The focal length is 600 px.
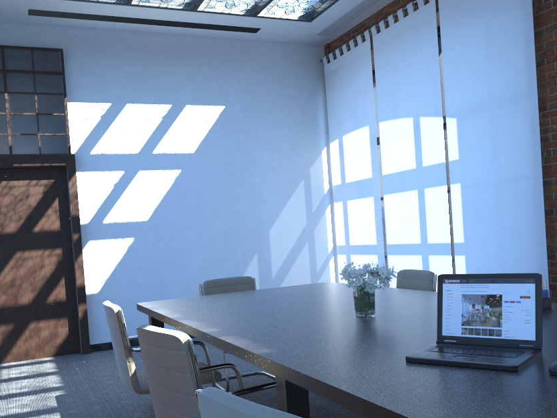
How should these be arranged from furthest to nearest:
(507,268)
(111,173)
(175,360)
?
1. (111,173)
2. (507,268)
3. (175,360)

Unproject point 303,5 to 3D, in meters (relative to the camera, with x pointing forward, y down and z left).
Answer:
(7.33, -2.44, -0.30)

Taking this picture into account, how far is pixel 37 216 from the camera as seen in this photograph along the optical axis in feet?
23.6

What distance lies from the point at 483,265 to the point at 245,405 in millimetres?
5120

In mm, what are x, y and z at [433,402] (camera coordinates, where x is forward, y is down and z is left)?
(1572, 522, -417)

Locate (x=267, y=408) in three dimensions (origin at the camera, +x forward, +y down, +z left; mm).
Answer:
(1245, 426, 23)

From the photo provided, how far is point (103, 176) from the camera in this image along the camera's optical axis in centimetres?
750

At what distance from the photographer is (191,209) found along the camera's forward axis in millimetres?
7925

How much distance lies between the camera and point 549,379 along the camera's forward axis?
172 centimetres

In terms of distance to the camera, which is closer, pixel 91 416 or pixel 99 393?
pixel 91 416

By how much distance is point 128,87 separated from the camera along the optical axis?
7.71 meters

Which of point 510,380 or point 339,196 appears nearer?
point 510,380

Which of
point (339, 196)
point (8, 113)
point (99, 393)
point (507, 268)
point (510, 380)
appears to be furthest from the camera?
point (339, 196)

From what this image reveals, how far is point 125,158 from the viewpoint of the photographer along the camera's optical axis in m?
7.62

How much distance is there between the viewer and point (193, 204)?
312 inches

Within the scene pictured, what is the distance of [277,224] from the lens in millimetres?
8411

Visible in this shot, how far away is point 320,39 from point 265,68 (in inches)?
36.0

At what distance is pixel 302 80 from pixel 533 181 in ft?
13.8

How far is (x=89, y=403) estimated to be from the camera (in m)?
4.86

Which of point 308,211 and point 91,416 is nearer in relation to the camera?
point 91,416

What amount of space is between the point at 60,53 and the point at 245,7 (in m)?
2.31

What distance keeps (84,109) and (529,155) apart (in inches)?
203

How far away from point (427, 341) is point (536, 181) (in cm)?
344
